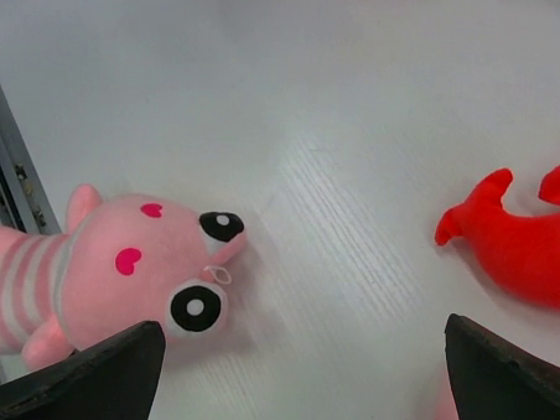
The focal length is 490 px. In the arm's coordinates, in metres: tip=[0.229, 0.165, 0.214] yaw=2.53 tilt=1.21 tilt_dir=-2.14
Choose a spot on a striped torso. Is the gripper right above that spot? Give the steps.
Striped torso: pixel (17, 293)
Going straight down, the gripper lands at: (350, 388)
Offset right in the image ~ -0.211 m
Offset up in the image ~ 0.061 m
Image right, in the arm's axes = (cos(yaw), sin(yaw)) = (cos(2.53), sin(2.53)) = (-0.819, 0.574)
Image up, in the arm's axes = (-sin(yaw), cos(yaw)) = (-0.574, -0.819)
Move = offset right * image right + offset up * image up = -0.211 * (-0.819, 0.574) + 0.061 * (-0.574, -0.819) = (0.138, -0.171) m
New position = tip + move = (0.229, 0.165) + (0.138, -0.171) = (0.367, -0.006) m
Length of the move = sqrt(0.138**2 + (-0.171)**2) = 0.220 m
Lined up (within 0.02 m)? 0.220 >= 0.02, so no
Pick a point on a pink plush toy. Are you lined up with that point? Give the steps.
Pink plush toy: pixel (136, 257)
Going straight down, the gripper lands at: (350, 388)
Offset right in the image ~ -0.115 m
Offset up in the image ~ 0.071 m
Image right, in the arm's axes = (cos(yaw), sin(yaw)) = (cos(2.53), sin(2.53)) = (-0.819, 0.574)
Image up, in the arm's axes = (-sin(yaw), cos(yaw)) = (-0.574, -0.819)
Move = offset right * image right + offset up * image up = -0.115 * (-0.819, 0.574) + 0.071 * (-0.574, -0.819) = (0.053, -0.124) m
New position = tip + move = (0.229, 0.165) + (0.053, -0.124) = (0.282, 0.041) m
Length of the move = sqrt(0.053**2 + (-0.124)**2) = 0.135 m
Lined up (within 0.02 m)? 0.135 >= 0.02, so no
